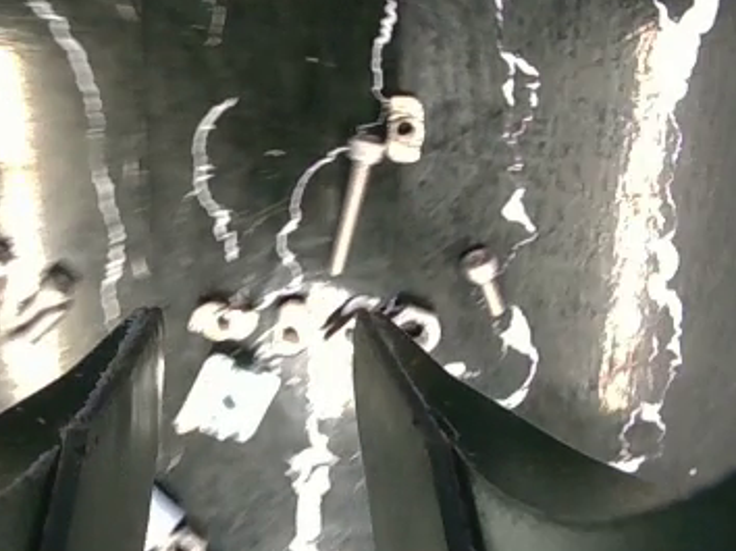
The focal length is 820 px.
- Say the depth of the point at [462, 431]. In centimeters, please. Use a full sentence.
- The distance from the camera to the point at [462, 431] is 9.3 centimeters.
- Say the depth of the point at [117, 445]. In centimeters, please. Use a full sentence.
- The distance from the camera to the point at [117, 445] is 10.0 centimeters.
- Say the depth of the point at [699, 42]. In centimeters, please. Use a full sentence.
- The distance from the camera to the point at [699, 42] is 19.4 centimeters.
